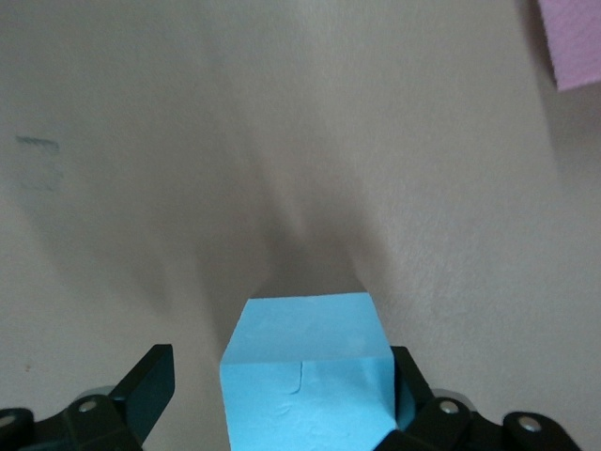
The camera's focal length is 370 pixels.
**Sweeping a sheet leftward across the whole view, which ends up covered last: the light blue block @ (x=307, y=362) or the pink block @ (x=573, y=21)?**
the light blue block

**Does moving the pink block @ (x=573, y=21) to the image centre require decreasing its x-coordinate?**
yes

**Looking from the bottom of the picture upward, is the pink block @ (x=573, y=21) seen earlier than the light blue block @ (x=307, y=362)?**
no

